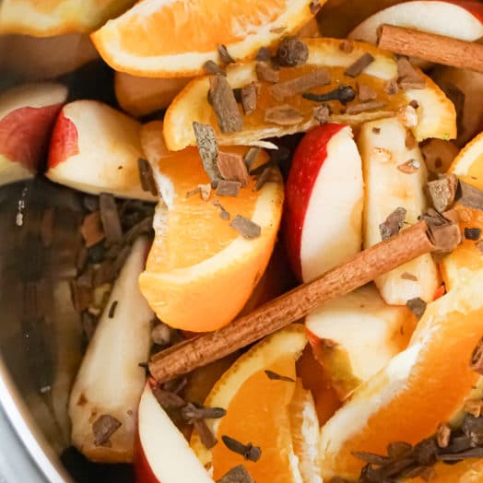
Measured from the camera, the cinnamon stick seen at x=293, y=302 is 12.2 inches away.
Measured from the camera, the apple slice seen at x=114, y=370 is 12.5 inches away.
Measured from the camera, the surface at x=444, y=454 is 12.2 inches away.
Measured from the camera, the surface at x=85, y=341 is 12.9 inches away.
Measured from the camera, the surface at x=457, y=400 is 12.3 inches away.
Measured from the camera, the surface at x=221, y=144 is 12.4 inches away.
